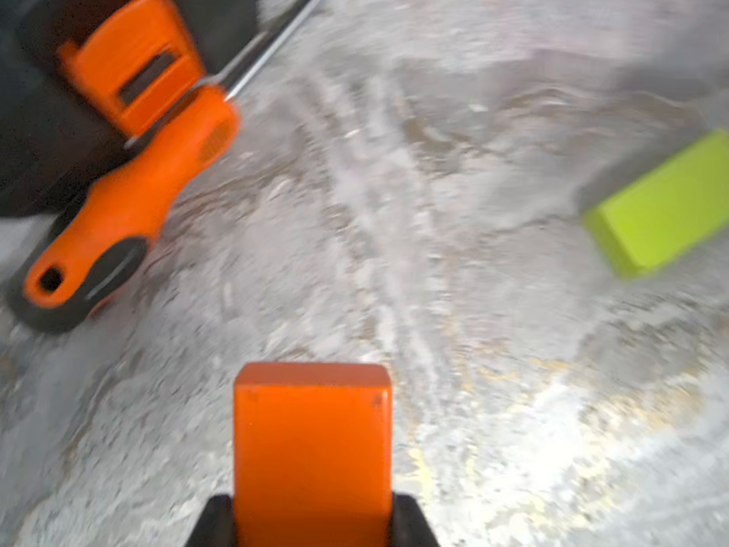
the point at (x=68, y=325)-the point at (x=674, y=483) closer to camera = the point at (x=68, y=325)
the point at (x=674, y=483) to the point at (x=425, y=88) straight line = 0.18 meters
the point at (x=525, y=94) observed depth = 0.20 meters
